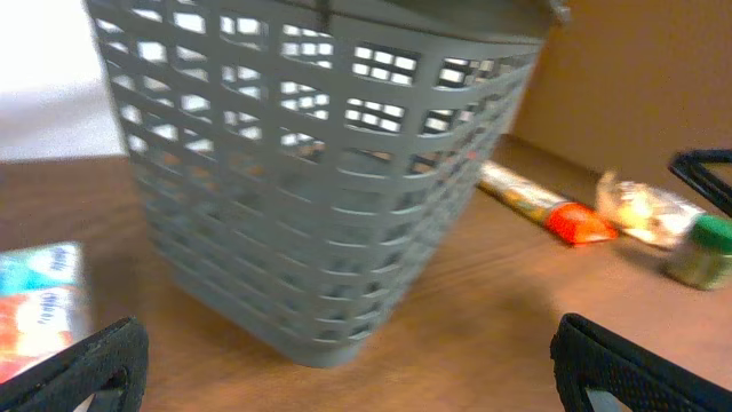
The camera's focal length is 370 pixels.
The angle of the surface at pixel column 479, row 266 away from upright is 90°.
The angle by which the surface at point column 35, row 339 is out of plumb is 84°.
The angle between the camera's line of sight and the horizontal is 28°.
